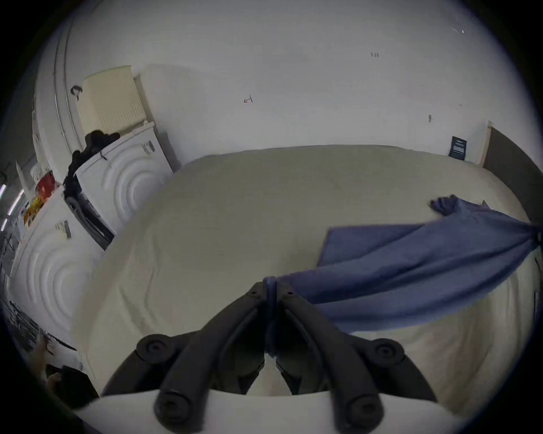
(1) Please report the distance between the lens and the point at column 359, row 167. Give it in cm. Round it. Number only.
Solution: 48
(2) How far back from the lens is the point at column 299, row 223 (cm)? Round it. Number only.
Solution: 33
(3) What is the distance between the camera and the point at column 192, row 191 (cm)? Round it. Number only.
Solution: 55
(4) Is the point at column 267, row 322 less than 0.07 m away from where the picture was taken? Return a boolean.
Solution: False
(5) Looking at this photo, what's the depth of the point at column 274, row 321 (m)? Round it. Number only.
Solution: 0.09
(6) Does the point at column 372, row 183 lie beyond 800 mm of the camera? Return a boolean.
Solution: False
